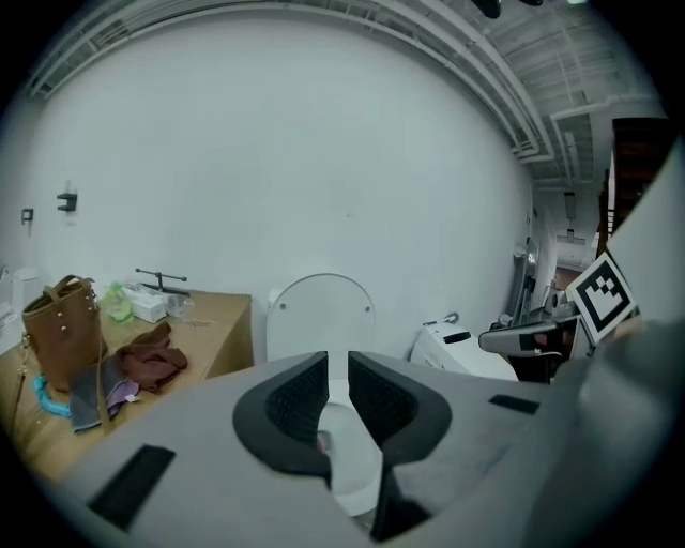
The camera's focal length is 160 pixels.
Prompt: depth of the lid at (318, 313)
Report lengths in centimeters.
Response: About 49.7 centimeters.

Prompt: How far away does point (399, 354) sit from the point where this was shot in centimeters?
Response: That's 97.1 centimeters.

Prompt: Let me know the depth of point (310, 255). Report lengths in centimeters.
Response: Somewhere near 67.9 centimeters.

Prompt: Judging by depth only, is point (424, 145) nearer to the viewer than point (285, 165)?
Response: no

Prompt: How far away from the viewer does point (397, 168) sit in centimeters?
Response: 72.0 centimeters.

